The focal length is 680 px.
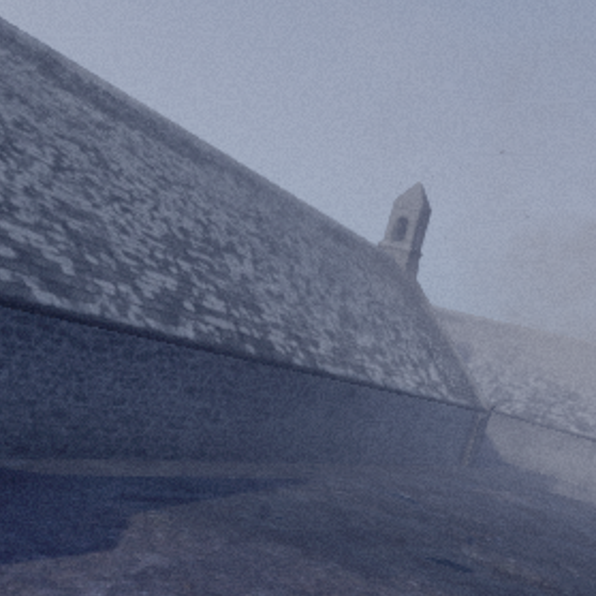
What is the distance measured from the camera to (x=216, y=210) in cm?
2228

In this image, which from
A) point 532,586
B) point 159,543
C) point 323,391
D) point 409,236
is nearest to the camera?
point 159,543

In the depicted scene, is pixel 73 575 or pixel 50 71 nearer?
pixel 73 575

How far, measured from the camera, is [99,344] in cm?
1471

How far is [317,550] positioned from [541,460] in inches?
1189

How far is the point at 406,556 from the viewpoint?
12.8m

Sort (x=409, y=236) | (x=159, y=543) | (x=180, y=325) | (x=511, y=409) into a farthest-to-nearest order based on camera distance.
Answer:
(x=511, y=409) > (x=409, y=236) > (x=180, y=325) > (x=159, y=543)

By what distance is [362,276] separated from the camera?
95.8ft

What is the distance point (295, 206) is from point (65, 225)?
1376 cm

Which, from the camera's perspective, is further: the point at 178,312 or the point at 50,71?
the point at 50,71

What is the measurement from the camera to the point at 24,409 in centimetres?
1369

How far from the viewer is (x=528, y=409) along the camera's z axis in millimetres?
39740

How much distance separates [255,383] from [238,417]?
1009mm

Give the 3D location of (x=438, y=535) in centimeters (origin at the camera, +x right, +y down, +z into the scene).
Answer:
(333, 563, 1529)

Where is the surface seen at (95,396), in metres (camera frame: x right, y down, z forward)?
(-3.97, 2.11, 14.81)

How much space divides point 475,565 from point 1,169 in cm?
1241

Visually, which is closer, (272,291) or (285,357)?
(285,357)

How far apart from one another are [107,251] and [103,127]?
5.37 m

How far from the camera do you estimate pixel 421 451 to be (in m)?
27.5

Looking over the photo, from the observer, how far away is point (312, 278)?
80.8 ft

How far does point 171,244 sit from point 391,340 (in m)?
11.4

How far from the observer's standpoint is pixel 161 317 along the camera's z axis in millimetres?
16047

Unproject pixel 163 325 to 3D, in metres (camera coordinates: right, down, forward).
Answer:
(-2.79, 0.72, 15.87)
